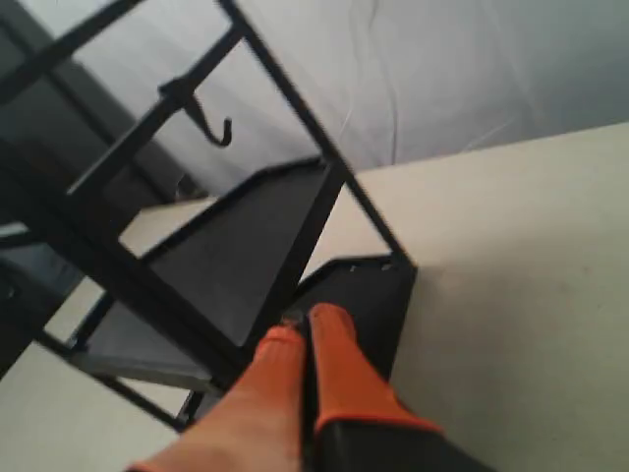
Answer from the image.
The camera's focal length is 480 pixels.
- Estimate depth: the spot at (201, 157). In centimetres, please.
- 106.6 centimetres.
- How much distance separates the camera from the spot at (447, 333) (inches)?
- 18.1 inches.
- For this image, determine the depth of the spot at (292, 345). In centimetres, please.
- 9.5 centimetres.
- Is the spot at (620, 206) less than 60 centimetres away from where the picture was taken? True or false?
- True.
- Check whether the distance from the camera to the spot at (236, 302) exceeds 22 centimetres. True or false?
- True.
